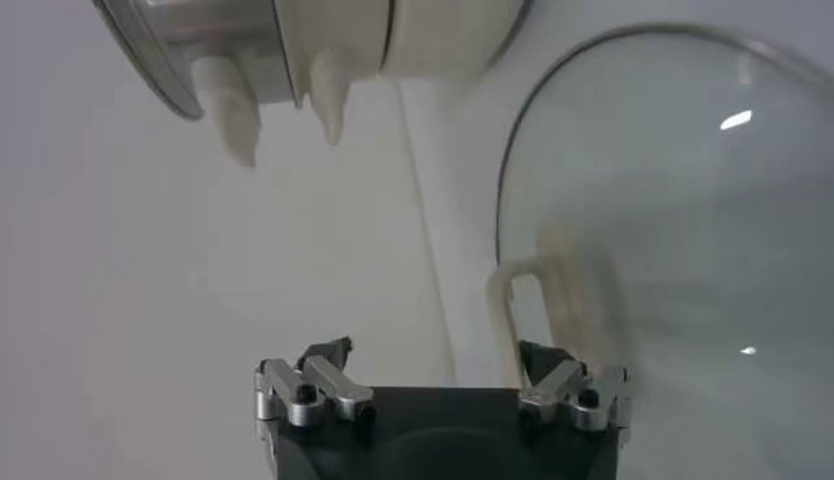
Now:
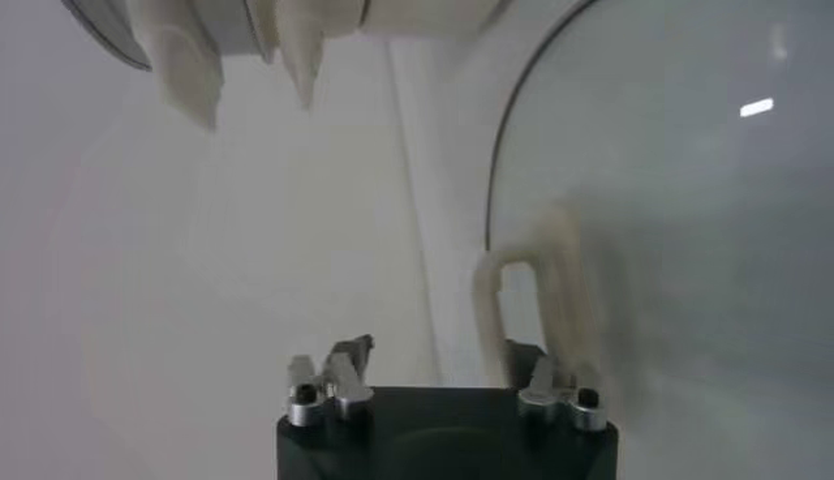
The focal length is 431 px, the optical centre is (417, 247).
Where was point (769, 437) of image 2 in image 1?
[746, 414]
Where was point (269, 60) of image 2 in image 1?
[300, 105]
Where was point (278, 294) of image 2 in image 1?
[301, 310]
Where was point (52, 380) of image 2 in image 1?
[96, 398]
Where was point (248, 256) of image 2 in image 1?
[272, 276]
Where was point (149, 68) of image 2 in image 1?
[197, 119]
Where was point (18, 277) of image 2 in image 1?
[63, 303]
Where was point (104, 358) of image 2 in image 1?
[142, 376]
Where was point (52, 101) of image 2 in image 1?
[91, 140]
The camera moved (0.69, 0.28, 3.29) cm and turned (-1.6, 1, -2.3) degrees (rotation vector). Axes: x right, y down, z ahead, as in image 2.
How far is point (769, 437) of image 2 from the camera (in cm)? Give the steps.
Same point in image 1: (746, 414)
Lens distortion: small
Without the rotation = (746, 414) rotated by (1.6, -1, 2.3) degrees = (724, 411)
Shift in x = 724 - 769 = -45 px
Pixels from centre = 724 - 417 = 307 px
Depth = (focal length * move right - pixels from centre * move ahead) / shift = (431 * 0.69 - 307 * 3.29) / (-45) = (297.39 - 1010.03) / (-45) = -712.64 / (-45) = 15.8 cm
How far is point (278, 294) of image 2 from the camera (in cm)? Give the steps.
Same point in image 1: (301, 310)
Lens distortion: small
Without the rotation = (301, 310) rotated by (1.6, -1, 2.3) degrees = (291, 293)
Shift in x = 291 - 278 = 13 px
Pixels from centre = 291 - 417 = -126 px
Depth = (focal length * move right - pixels from centre * move ahead) / shift = (431 * 0.69 - (-126) * 3.29) / 13 = (297.39 - (-414.54)) / 13 = 711.93 / 13 = 54.8 cm
